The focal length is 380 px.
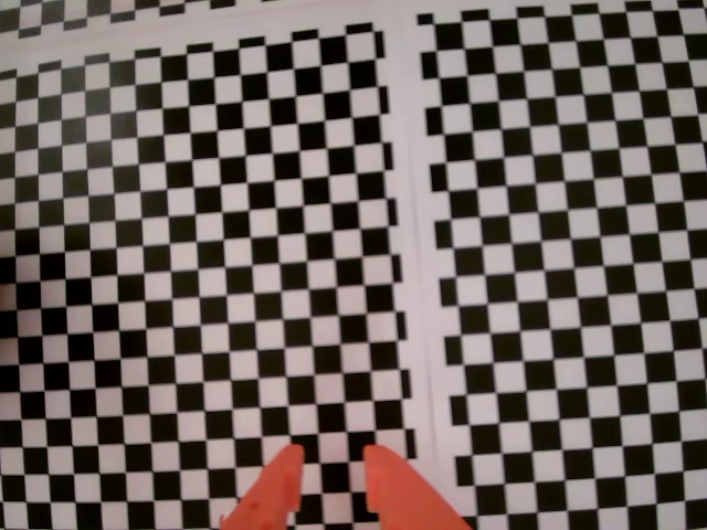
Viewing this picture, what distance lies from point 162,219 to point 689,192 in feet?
0.44

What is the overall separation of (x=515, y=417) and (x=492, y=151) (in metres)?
0.07

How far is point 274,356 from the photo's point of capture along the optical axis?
9.9 cm

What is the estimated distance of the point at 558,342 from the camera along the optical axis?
0.10 meters

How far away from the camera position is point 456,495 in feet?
0.32

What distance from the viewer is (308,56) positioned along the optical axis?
100 mm

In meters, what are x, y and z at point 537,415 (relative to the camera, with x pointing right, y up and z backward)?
(0.047, -0.036, -0.096)

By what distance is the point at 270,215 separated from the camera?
0.10m

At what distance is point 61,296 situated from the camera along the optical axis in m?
0.10

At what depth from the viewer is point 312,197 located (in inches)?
3.92

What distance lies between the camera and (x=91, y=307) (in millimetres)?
101

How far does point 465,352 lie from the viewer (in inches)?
3.82

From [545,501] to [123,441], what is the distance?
10.9 centimetres

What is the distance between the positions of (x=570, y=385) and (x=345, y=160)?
80 mm

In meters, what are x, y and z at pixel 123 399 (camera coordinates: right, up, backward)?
(-0.060, -0.034, -0.101)

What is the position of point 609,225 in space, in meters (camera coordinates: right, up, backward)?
(0.064, 0.011, -0.096)

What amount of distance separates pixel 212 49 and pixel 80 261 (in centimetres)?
6.6

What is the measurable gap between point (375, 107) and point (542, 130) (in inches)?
1.68
